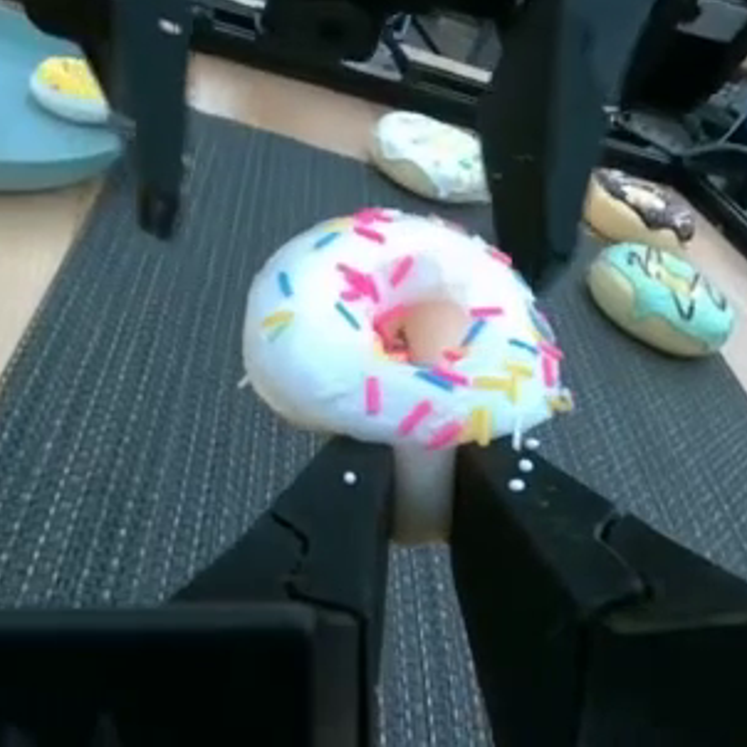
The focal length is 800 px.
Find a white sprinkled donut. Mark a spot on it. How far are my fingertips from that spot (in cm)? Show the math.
Where the fingertips would meet: pixel (415, 443), depth: about 10.9 cm
White sprinkled donut: pixel (379, 263), depth: about 10.8 cm
Forward = object depth - fingertip depth = 10.8 - 10.9 = -0.1 cm
Right of the fingertips: about -0.5 cm
Down from the fingertips: about -2.4 cm
Distance = sqrt(forward^2 + right^2 + down^2) = sqrt((-0.1)^2 + (-0.5)^2 + (-2.4)^2) = 2.5 cm
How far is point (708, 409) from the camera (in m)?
0.411
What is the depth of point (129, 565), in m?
0.224
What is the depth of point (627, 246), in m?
0.469
